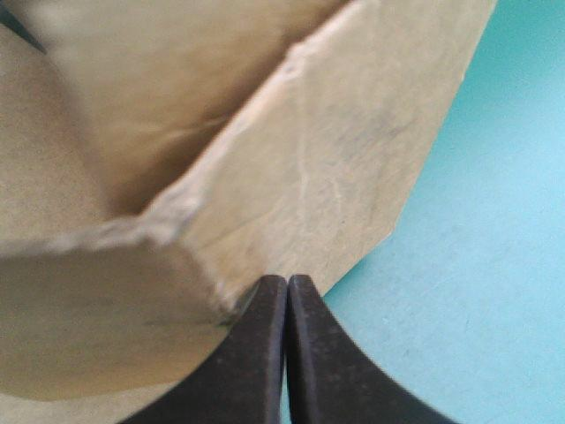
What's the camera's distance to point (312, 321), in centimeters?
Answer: 9.2 cm
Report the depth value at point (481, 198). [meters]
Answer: 0.297 m
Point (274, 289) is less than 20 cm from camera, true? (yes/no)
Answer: yes
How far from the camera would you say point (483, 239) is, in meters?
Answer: 0.283 m
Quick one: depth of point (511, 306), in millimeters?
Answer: 264 mm
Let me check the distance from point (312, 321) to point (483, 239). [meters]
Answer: 0.227 m
